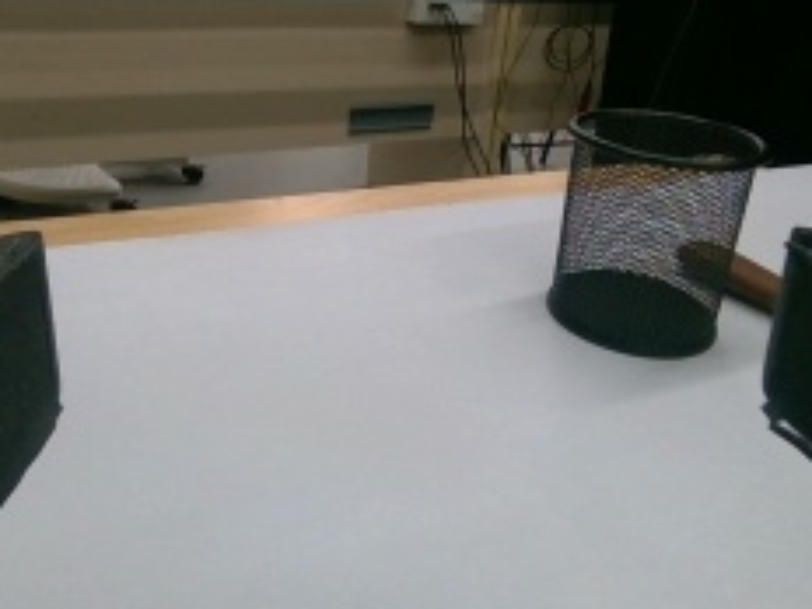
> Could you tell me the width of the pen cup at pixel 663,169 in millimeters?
74 millimeters.
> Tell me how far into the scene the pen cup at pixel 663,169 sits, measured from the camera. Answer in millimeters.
323 millimeters.
